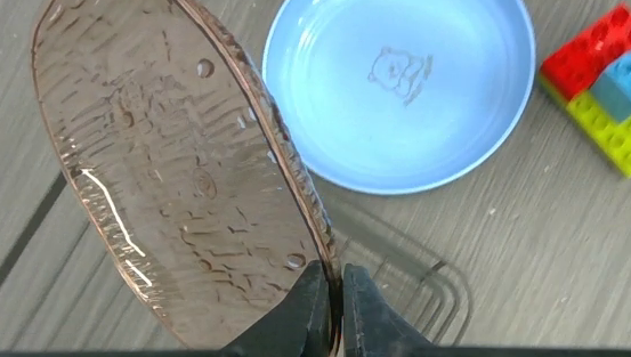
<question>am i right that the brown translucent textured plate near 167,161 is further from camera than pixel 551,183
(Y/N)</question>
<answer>N</answer>
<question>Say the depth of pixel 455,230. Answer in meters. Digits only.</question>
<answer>0.355</answer>
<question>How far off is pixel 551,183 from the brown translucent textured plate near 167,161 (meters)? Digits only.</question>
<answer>0.284</answer>
